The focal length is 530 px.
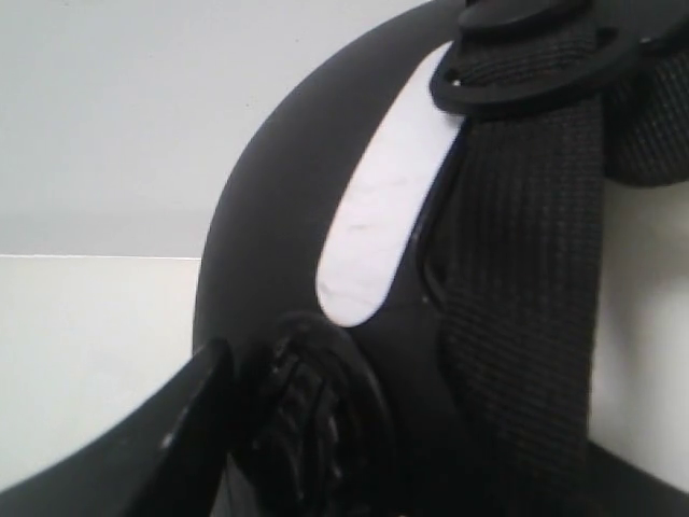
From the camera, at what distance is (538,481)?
6.8cm

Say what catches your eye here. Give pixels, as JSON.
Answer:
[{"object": "woven strap", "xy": [529, 269]}, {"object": "helmet shell", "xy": [269, 237]}]

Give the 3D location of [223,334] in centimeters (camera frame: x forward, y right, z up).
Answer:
(11.2, -2.5, -2.1)

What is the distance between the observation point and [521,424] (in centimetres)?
7.1

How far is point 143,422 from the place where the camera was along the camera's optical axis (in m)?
0.082

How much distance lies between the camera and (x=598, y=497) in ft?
0.207

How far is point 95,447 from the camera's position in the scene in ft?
0.246

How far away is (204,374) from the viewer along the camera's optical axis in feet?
0.319

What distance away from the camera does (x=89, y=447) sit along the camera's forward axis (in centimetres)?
7.5

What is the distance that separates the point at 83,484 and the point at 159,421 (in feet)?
0.056

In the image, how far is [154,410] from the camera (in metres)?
0.085

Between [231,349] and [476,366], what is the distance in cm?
5.6

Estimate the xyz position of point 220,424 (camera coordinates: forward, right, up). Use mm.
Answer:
(99, -23, -35)
